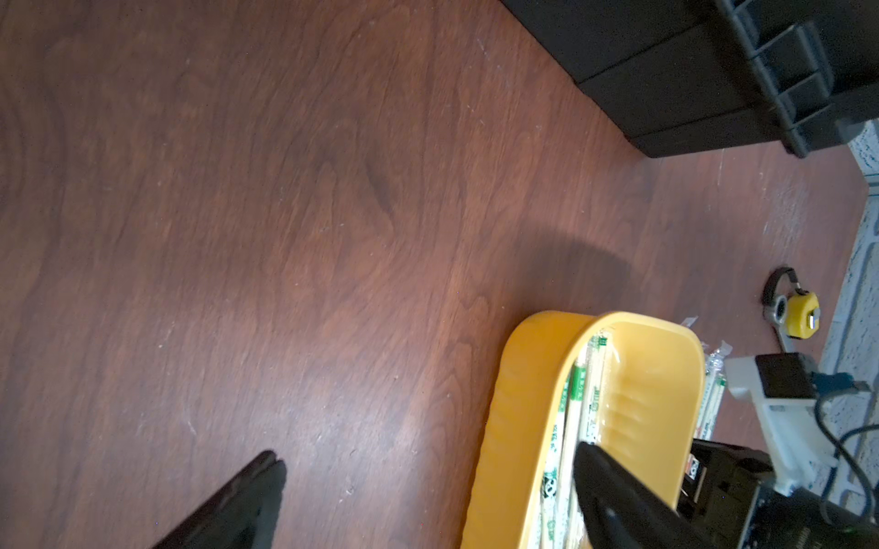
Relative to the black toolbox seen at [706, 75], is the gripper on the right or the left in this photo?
left

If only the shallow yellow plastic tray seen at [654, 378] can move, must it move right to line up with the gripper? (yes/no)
No.

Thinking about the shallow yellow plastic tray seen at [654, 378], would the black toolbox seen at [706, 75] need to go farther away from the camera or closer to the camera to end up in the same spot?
farther

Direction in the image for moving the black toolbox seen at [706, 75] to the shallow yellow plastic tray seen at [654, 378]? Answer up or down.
down

